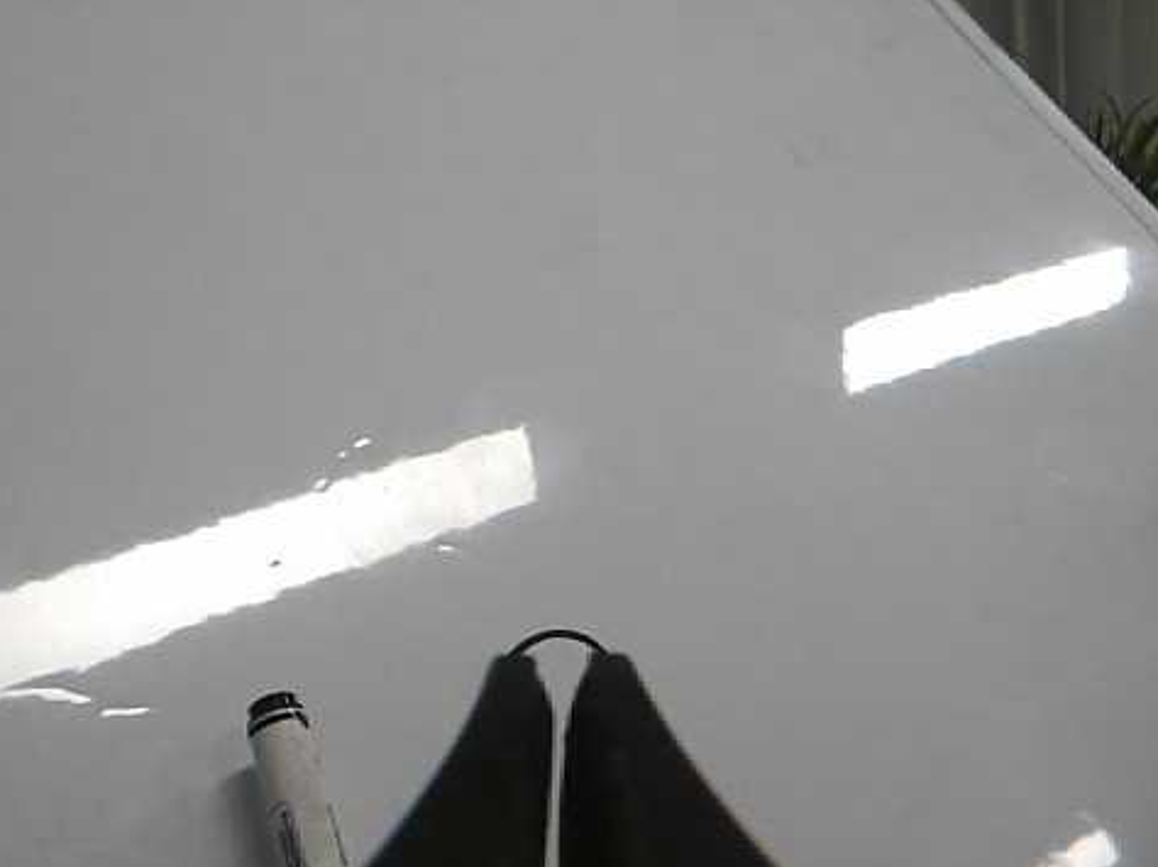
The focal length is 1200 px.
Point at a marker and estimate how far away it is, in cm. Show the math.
Position in the image: (301, 819)
Opposite edges: (270, 818), (328, 807)
Size in the image = √((328 - 270)² + (818 - 807)²) = 59 px
True size ≈ 1.4 cm
Distance from the camera = focal length · true size / size in the image = 1200 · 1.4 / 59 = 28.5 cm
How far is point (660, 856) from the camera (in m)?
0.076
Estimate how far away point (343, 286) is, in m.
0.436
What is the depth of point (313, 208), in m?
0.453
